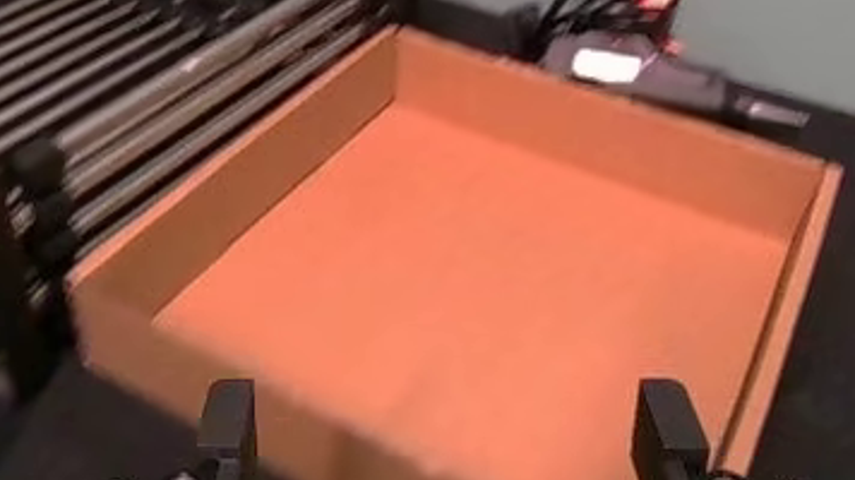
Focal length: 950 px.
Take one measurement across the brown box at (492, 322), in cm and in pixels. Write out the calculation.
Physical size ~ 20.2 cm
Edge pixels: (150, 211), (765, 411)
Size in pixels = sqrt((765 - 150)**2 + (411 - 211)**2) = 647 px
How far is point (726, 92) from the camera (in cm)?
44.1
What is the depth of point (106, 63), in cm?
45.5
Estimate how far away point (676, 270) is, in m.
0.367
